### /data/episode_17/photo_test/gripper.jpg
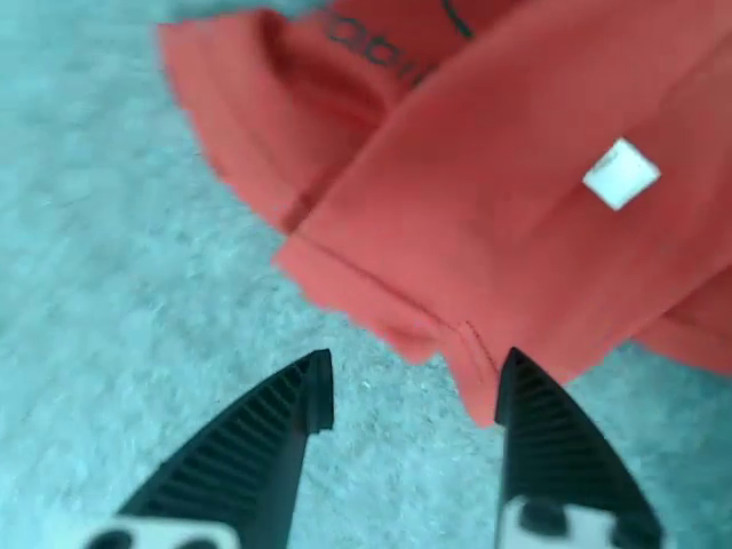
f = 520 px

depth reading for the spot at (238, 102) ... 202 millimetres
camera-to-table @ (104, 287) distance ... 241 millimetres
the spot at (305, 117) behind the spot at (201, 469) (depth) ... 111 millimetres
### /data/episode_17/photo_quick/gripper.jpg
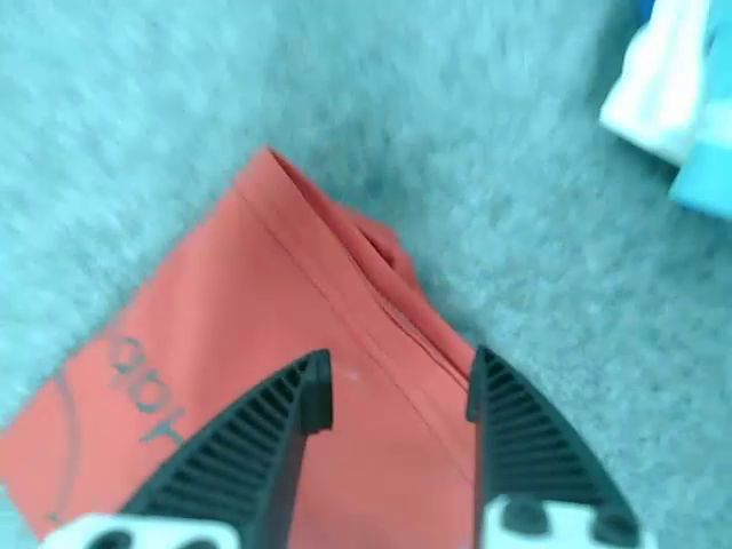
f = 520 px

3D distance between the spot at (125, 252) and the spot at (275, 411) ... 141 millimetres
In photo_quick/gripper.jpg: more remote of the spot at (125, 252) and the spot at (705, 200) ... The spot at (125, 252)
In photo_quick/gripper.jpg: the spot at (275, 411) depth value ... 106 millimetres
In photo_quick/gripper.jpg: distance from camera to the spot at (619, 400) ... 201 millimetres
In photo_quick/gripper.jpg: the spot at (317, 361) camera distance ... 125 millimetres
